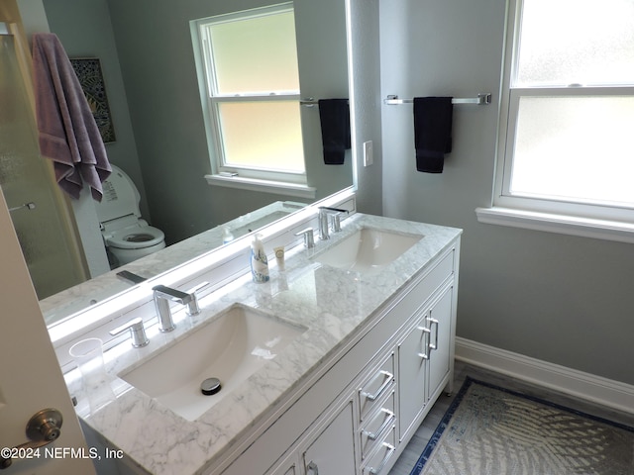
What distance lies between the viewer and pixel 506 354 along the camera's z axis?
2.40 meters

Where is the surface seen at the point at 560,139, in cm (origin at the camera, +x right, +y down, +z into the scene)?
(108, -44, 202)

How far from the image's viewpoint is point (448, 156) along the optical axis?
2.27 metres

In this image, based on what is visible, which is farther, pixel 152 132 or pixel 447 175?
pixel 447 175

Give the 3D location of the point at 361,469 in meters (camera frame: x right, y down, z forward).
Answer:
(0.15, 0.77, 1.52)

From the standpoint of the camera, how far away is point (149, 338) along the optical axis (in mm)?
1310

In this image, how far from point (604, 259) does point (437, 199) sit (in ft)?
2.61

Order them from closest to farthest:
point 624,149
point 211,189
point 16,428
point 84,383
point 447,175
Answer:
point 16,428
point 84,383
point 211,189
point 624,149
point 447,175

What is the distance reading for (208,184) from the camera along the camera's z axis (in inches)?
62.7

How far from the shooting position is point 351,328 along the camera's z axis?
133 cm

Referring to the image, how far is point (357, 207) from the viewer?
2.39 metres

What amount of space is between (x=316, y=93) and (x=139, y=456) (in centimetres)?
155

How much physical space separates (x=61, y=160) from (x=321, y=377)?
2.86 feet

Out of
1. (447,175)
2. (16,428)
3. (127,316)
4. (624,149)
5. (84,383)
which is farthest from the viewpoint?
(447,175)

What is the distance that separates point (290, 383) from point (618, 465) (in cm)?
159

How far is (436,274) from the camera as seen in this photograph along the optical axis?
187 cm

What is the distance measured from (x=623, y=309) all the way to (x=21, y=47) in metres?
2.38

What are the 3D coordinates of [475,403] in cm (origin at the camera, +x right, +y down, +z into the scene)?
(77, 81, 223)

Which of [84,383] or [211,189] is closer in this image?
[84,383]

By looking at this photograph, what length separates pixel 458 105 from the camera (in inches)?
85.4

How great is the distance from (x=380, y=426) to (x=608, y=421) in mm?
1206

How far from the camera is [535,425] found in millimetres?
2076

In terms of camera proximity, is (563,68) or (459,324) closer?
(563,68)
